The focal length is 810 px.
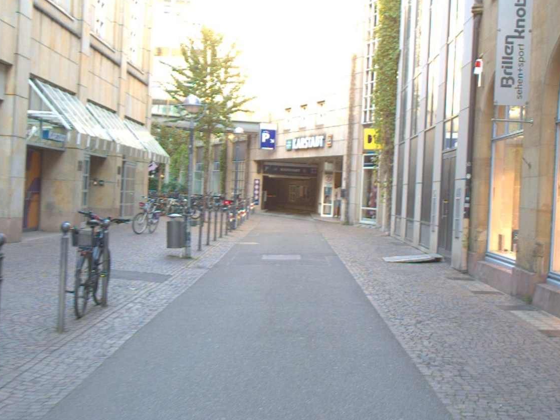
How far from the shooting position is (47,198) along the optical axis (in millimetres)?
23467

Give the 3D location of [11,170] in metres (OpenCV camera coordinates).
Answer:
(-6.11, -0.86, 18.24)

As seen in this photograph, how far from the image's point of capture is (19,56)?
18179mm

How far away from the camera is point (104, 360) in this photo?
23.9ft

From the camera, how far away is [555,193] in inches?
462

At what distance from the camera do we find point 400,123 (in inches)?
1121

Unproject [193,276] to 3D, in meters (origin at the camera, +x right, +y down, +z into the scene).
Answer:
(-1.60, 1.17, 14.96)

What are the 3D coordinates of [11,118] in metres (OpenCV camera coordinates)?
(-6.15, -1.98, 18.25)

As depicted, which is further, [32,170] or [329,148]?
[329,148]

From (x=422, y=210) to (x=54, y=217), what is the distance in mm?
10567

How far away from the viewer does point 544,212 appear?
38.2 feet

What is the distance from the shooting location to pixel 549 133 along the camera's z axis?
38.5 feet

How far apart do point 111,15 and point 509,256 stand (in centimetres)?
1813

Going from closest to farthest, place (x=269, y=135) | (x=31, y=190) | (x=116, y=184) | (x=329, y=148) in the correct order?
(x=31, y=190) → (x=116, y=184) → (x=329, y=148) → (x=269, y=135)

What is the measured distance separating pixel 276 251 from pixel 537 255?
9.58 meters

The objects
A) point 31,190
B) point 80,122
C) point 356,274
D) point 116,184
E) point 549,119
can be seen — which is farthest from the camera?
point 116,184

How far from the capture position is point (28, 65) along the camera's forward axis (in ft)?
61.6

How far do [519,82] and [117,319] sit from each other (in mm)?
6748

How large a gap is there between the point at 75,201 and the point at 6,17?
7134 mm

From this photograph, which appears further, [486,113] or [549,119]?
[486,113]

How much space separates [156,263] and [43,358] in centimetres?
966

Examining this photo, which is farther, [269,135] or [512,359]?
[269,135]

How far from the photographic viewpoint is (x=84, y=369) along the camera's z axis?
22.4ft
